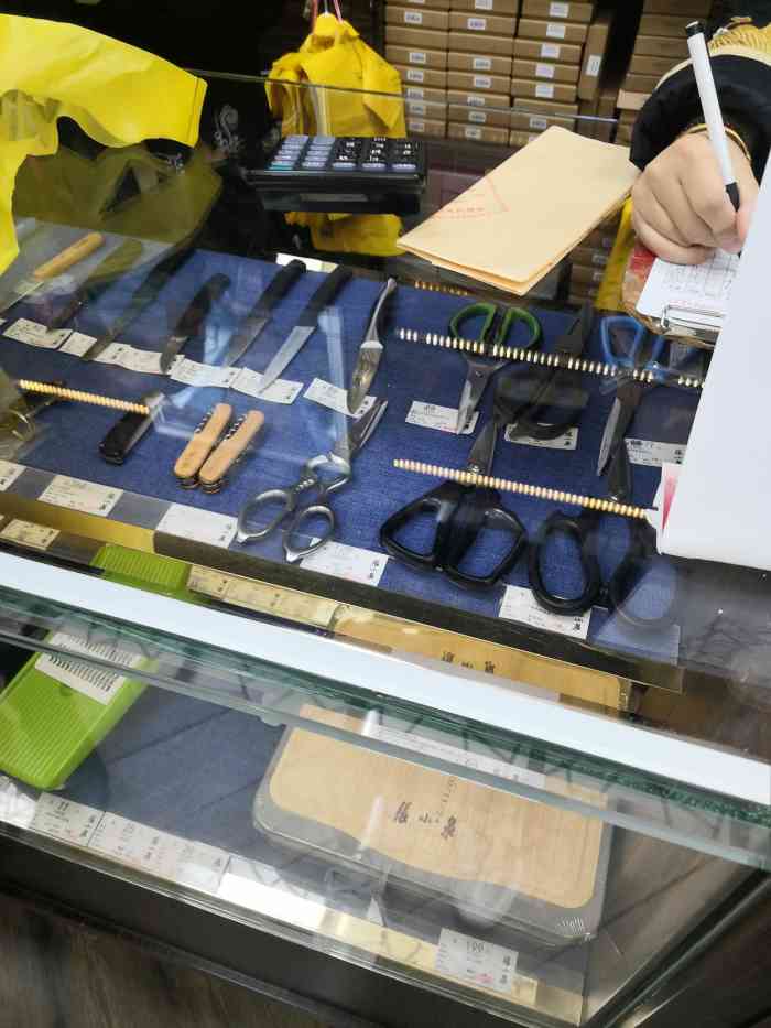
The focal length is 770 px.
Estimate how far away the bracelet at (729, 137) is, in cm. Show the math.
Edge pixels: (685, 132), (751, 158)
Physical span ≈ 4.8 cm
Span in the image = sqrt((751 - 685)^2 + (158 - 132)^2) = 71 px
Depth = focal length * physical span / span in the image = 770 * 4.8 / 71 = 52.1 cm
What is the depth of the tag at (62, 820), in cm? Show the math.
Edge pixels: (35, 810), (95, 831)
Physical span ≈ 7.3 cm
Span in the image = sqrt((95 - 35)^2 + (831 - 810)^2) = 64 px
Depth = focal length * physical span / span in the image = 770 * 7.3 / 64 = 87.8 cm
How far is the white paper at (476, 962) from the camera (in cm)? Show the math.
Edge pixels: (436, 949), (517, 975)
Physical span ≈ 8.5 cm
Span in the image = sqrt((517 - 436)^2 + (975 - 949)^2) = 85 px
Depth = focal length * physical span / span in the image = 770 * 8.5 / 85 = 77.0 cm
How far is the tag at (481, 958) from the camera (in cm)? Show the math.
Edge pixels: (436, 949), (517, 975)
Physical span ≈ 8.5 cm
Span in the image = sqrt((517 - 436)^2 + (975 - 949)^2) = 85 px
Depth = focal length * physical span / span in the image = 770 * 8.5 / 85 = 77.0 cm
